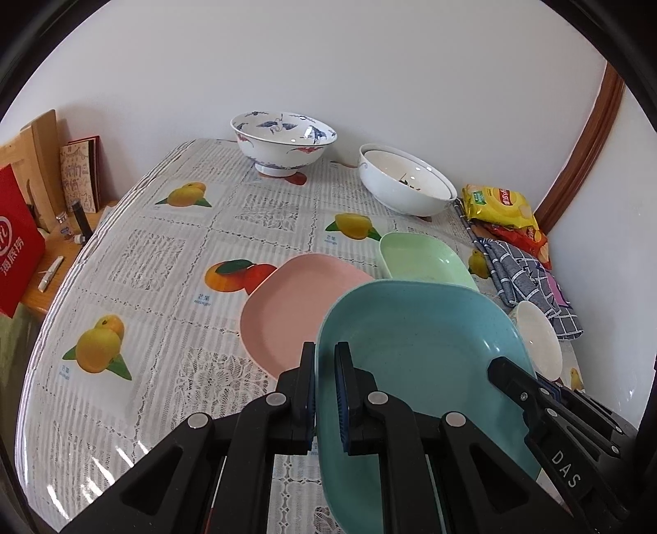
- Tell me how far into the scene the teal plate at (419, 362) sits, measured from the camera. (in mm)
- 144 mm
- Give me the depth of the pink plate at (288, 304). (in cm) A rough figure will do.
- 24 cm
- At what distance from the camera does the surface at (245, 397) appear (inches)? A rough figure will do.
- 7 in
